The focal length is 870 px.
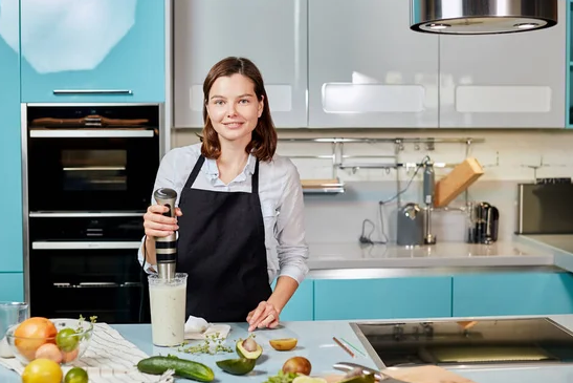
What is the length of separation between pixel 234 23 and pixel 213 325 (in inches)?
82.2

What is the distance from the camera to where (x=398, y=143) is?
4531mm

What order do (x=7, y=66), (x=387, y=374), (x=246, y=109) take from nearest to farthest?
(x=387, y=374), (x=246, y=109), (x=7, y=66)

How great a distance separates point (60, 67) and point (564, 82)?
2.41 m

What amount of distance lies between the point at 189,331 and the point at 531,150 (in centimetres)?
292

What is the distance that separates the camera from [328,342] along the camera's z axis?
2.20 metres

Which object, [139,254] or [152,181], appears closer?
[139,254]

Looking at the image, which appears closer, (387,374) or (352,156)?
(387,374)

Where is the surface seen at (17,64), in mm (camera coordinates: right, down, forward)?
(-1197, -564, 3874)

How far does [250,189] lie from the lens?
2.67 meters

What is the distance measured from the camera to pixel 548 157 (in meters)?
4.66

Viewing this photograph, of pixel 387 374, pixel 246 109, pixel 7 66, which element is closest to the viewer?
pixel 387 374

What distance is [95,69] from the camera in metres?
3.89

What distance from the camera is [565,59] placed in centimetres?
427

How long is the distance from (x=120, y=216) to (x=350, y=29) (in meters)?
1.39

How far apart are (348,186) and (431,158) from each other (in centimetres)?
46

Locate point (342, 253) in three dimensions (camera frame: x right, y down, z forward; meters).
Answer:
(0.27, 0.30, 4.17)

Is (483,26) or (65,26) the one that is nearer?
(483,26)

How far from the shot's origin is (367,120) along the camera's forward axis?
4.18 meters

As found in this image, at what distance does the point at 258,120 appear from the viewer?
8.79 feet

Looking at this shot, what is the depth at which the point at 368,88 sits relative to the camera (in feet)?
13.7

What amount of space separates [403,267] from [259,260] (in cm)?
148

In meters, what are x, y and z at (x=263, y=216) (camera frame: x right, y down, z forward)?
(-0.07, 0.08, 2.67)
